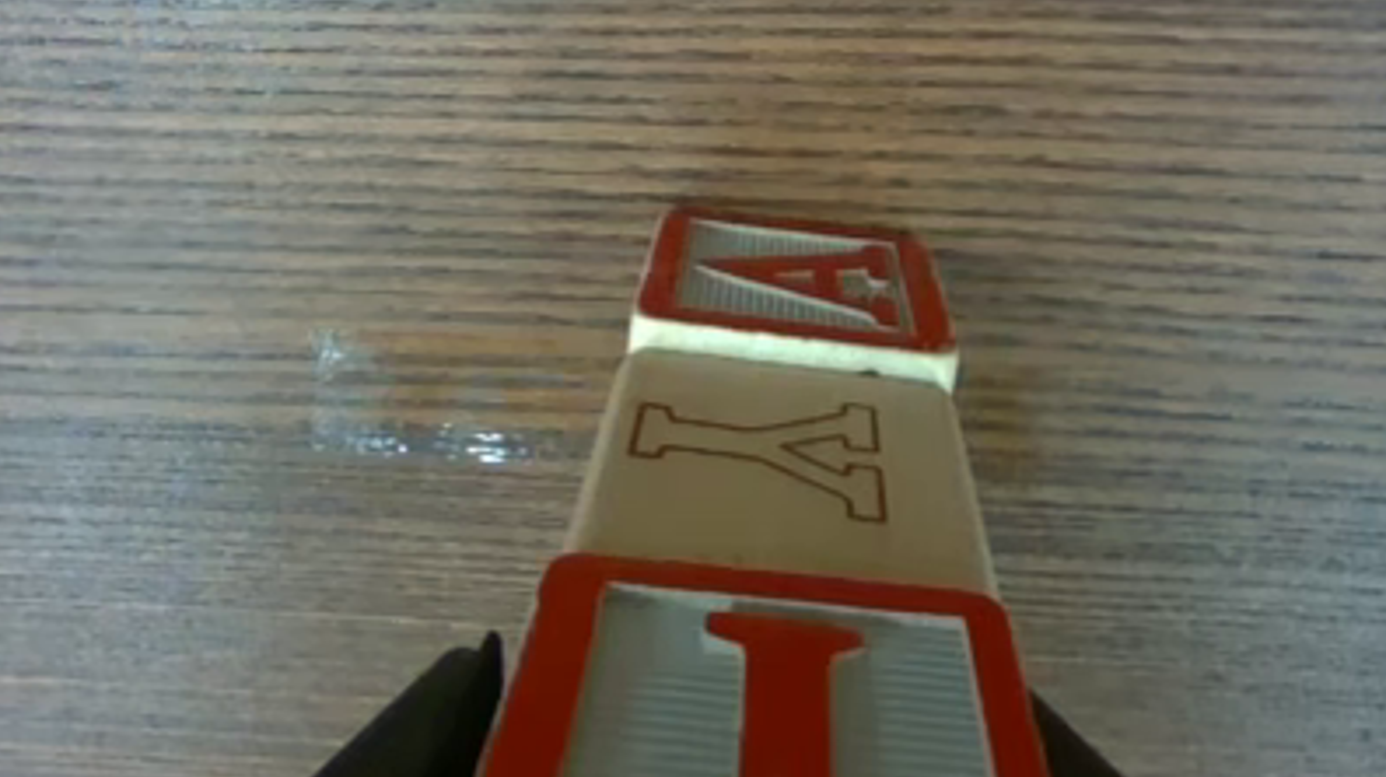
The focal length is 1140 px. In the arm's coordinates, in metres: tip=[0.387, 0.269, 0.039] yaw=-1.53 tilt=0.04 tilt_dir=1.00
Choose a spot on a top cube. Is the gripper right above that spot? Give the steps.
Top cube: pixel (789, 729)
Spot straight below the gripper: (736, 411)
Error right in the image: about 0.005 m
Error up in the image: about 0.020 m (as if seen from straight overhead; perspective puts the point's pixel below the landing spot)
Image right, in the arm's axes = (cos(yaw), sin(yaw)) = (cos(-1.53), sin(-1.53)) = (0.041, -0.999)
Image up, in the arm's axes = (-sin(yaw), cos(yaw)) = (0.999, 0.041)
Move = error right * image right + error up * image up = 0.005 * (0.041, -0.999) + 0.020 * (0.999, 0.041) = (0.020, -0.004) m
Goal = tip + move = (0.387, 0.269) + (0.020, -0.004) = (0.407, 0.265) m
Length of the move = sqrt(0.020^2 + (-0.004)^2) = 0.02040 m
Lined up (within 0.02 m)? 0.02040 >= 0.02, so no
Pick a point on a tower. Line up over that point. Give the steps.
Tower: pixel (754, 467)
Spot straight below the gripper: (736, 411)
Error right in the image: about 0.003 m
Error up in the image: about 0.023 m (as if seen from straight overhead; perspective puts the point's pixel below the landing spot)
Image right, in the arm's axes = (cos(yaw), sin(yaw)) = (cos(-1.53), sin(-1.53)) = (0.041, -0.999)
Image up, in the arm's axes = (-sin(yaw), cos(yaw)) = (0.999, 0.041)
Move = error right * image right + error up * image up = 0.003 * (0.041, -0.999) + 0.023 * (0.999, 0.041) = (0.023, -0.002) m
Goal = tip + move = (0.387, 0.269) + (0.023, -0.002) = (0.410, 0.267) m
Length of the move = sqrt(0.023^2 + (-0.002)^2) = 0.023 m
Lined up before moving (within 0.02 m)? 0.023 >= 0.02, so no
